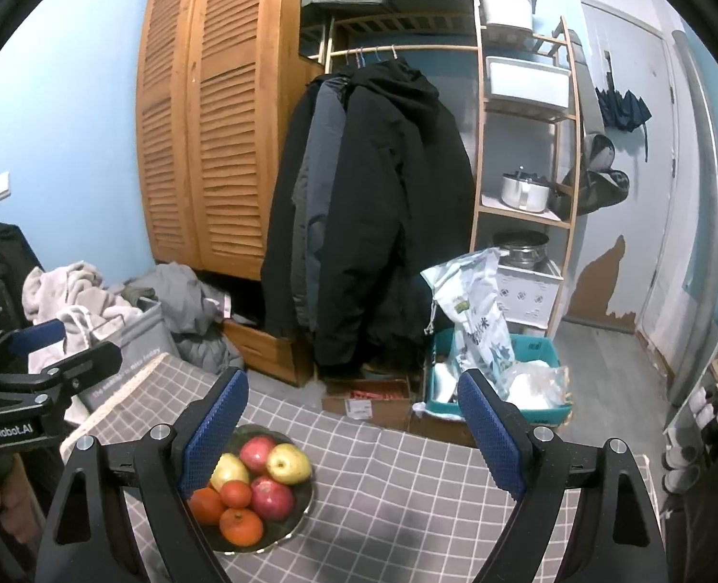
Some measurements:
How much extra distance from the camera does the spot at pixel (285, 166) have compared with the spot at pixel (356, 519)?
approximately 13.7 inches
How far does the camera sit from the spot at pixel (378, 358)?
approximately 41.0 inches
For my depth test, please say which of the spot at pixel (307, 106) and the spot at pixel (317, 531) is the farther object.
the spot at pixel (307, 106)
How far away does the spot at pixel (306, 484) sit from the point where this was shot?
approximately 13.7 inches
